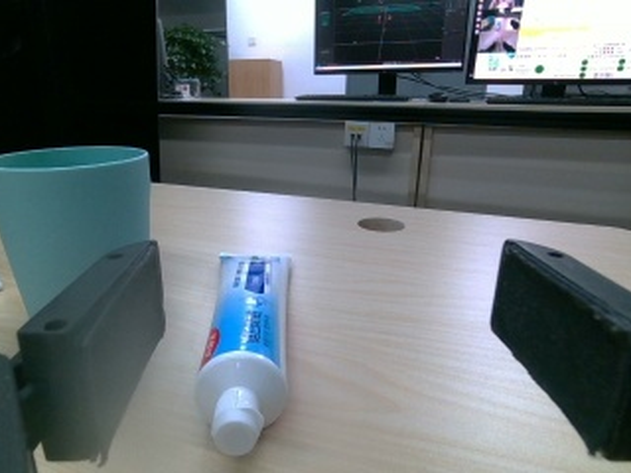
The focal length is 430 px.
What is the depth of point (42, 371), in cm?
6.3
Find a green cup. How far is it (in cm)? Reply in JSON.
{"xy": [66, 192], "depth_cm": 20.6}
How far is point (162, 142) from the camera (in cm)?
171.1
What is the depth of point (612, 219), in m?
1.293
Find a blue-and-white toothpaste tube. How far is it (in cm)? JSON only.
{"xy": [241, 383], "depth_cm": 16.7}
